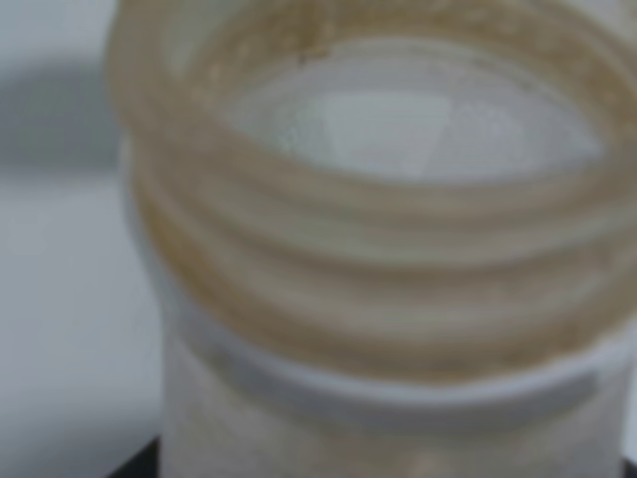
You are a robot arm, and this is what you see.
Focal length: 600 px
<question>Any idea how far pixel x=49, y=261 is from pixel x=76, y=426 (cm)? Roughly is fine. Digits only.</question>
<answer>4</answer>
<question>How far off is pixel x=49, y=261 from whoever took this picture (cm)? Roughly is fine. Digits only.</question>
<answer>15</answer>
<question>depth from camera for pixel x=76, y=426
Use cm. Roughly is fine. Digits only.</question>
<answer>12</answer>
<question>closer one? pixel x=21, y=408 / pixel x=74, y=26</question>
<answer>pixel x=21, y=408</answer>
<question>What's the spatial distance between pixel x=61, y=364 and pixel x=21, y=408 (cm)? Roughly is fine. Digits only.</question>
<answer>1</answer>
